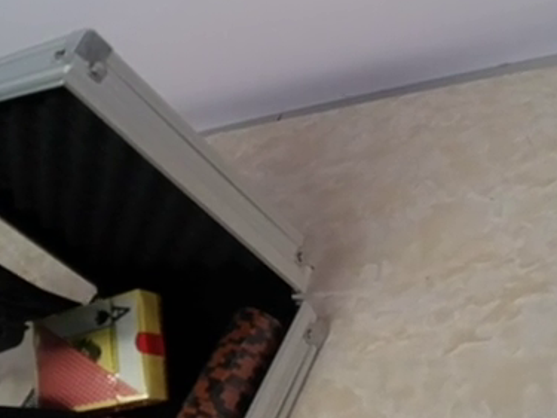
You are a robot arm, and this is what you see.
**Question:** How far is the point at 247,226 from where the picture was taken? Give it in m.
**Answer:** The camera is 0.416 metres from the point at 247,226.

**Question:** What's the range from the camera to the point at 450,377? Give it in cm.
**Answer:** That's 40.6 centimetres.

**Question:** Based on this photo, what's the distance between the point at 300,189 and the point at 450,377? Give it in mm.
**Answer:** Roughly 245 millimetres.

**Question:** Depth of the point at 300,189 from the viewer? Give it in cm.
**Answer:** The camera is 61.1 centimetres from the point at 300,189.

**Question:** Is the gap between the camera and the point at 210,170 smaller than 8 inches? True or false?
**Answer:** False

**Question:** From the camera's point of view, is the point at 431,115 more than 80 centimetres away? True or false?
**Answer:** False

